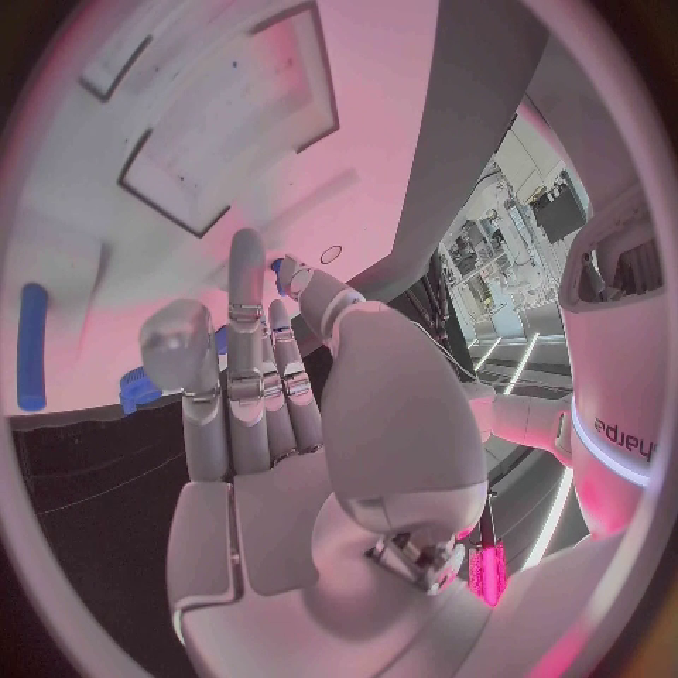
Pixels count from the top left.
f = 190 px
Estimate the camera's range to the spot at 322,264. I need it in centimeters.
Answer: 17.9
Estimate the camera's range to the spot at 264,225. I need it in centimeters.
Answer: 10.1
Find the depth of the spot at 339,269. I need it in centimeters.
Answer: 21.2
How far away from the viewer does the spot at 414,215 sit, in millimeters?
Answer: 195
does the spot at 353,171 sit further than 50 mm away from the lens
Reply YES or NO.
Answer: YES
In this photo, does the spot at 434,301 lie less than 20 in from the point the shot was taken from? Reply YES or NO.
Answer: NO
